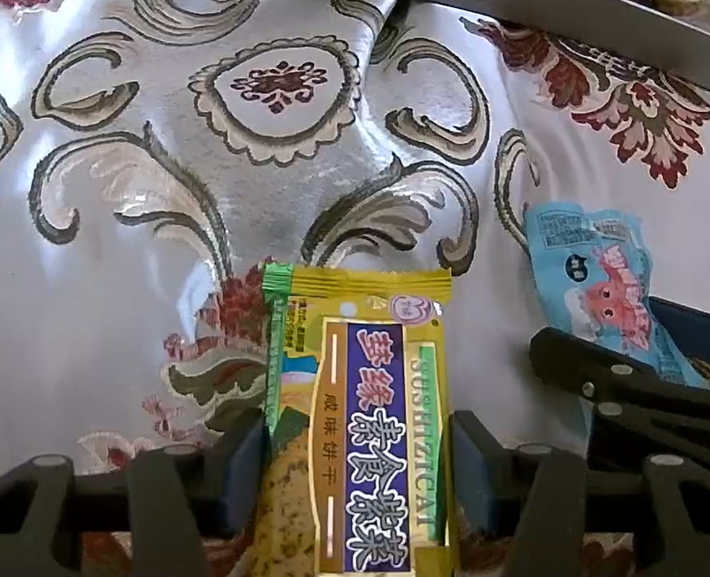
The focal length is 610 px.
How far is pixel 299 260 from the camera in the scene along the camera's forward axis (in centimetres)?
19.2

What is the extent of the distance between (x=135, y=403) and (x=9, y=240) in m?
0.06

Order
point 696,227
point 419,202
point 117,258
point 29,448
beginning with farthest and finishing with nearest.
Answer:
point 696,227
point 419,202
point 117,258
point 29,448

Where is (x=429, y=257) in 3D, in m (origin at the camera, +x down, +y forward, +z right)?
(-0.011, 0.205, 0.026)

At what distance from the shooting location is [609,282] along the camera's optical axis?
0.22m

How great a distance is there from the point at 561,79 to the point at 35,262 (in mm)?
230

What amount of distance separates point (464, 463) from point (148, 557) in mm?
79

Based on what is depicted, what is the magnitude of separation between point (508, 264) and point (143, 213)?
0.13 metres

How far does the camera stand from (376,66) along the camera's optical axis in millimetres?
232

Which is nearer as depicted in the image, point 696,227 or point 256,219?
point 256,219

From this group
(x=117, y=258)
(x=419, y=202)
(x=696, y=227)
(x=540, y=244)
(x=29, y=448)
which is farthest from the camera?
(x=696, y=227)

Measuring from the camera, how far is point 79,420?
0.477ft

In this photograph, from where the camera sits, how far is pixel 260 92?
0.660ft

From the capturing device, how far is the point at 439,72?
229mm

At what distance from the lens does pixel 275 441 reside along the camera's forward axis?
146 mm

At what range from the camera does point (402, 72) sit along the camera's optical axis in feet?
0.75

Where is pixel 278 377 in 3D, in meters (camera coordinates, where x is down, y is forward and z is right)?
(0.024, 0.157, -0.020)

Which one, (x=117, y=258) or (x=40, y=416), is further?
(x=117, y=258)

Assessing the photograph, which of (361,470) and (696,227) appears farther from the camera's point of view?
(696,227)

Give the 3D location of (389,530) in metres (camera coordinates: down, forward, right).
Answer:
(0.057, 0.133, 0.008)

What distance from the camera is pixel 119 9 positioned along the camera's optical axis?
0.23 meters

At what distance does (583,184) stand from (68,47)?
0.22 meters

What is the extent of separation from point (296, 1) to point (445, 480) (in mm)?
210
